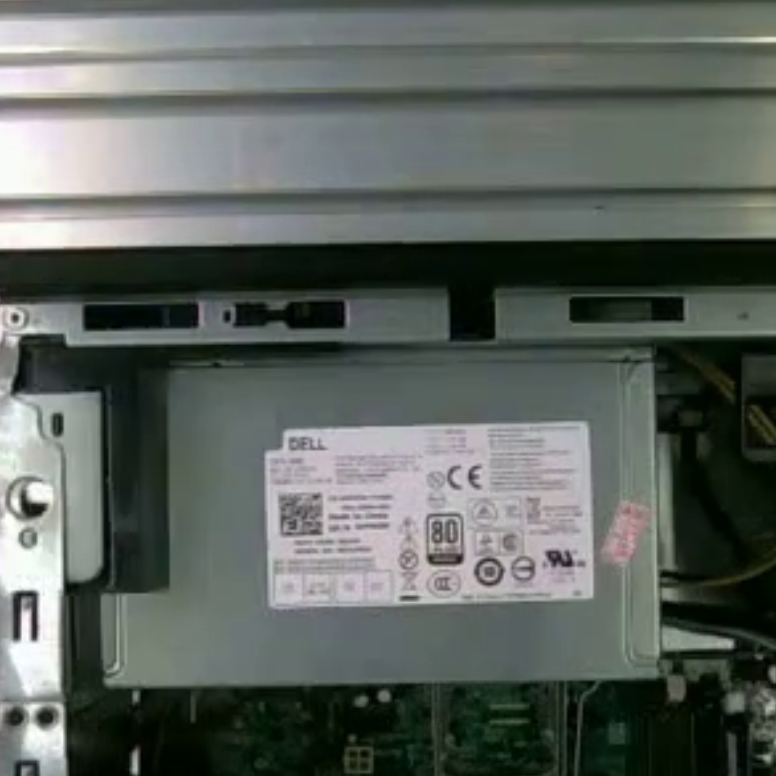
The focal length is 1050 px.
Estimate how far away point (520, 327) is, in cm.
24.2
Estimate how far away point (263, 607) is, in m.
0.250
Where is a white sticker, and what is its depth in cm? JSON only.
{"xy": [388, 517], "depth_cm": 25.1}
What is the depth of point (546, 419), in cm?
25.1
